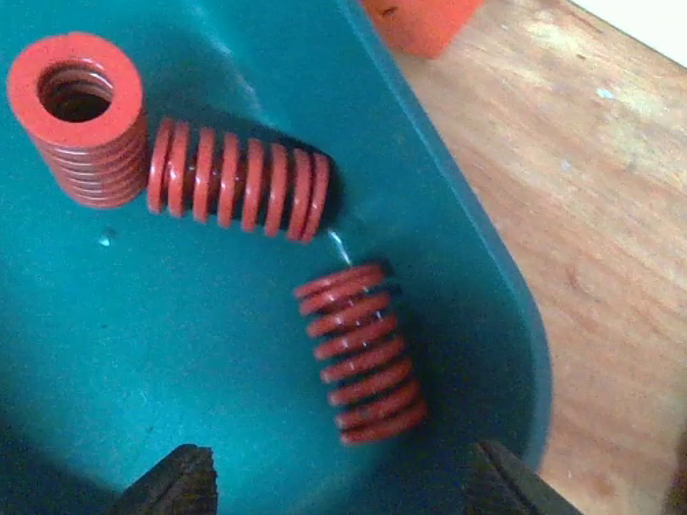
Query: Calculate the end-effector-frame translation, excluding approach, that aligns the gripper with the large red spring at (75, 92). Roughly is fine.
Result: 7 centimetres to the left, then 6 centimetres up
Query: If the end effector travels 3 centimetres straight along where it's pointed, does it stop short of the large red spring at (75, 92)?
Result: yes
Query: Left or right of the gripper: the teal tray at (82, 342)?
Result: left
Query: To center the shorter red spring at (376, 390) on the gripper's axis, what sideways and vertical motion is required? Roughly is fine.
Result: 1 centimetre to the right, then 3 centimetres down
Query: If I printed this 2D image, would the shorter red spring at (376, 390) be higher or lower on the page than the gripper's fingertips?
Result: higher
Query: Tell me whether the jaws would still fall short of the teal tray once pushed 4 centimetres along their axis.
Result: yes
